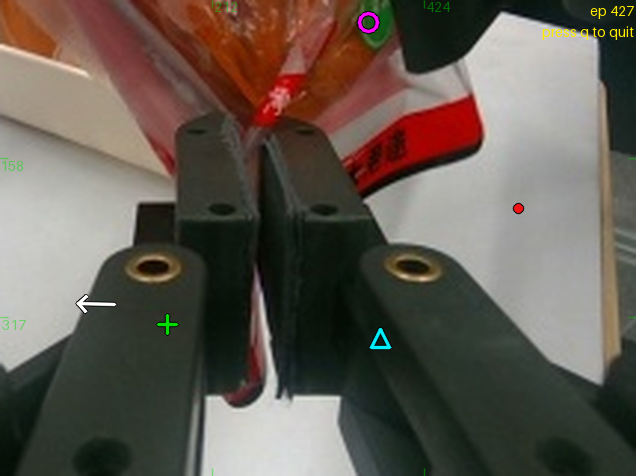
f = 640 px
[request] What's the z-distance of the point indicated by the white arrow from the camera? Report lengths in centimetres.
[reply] Approximately 23.8 centimeters.
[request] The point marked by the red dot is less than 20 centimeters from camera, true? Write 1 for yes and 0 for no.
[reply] 0
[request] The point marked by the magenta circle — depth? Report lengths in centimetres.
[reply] Approximately 13.0 centimeters.
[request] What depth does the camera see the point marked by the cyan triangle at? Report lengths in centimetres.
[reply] Approximately 7.1 centimeters.
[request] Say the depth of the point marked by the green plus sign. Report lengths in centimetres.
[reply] Approximately 6.7 centimeters.
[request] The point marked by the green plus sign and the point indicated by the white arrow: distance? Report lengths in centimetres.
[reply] Approximately 18.8 centimeters.
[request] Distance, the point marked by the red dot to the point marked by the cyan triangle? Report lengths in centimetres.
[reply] Approximately 27.0 centimeters.
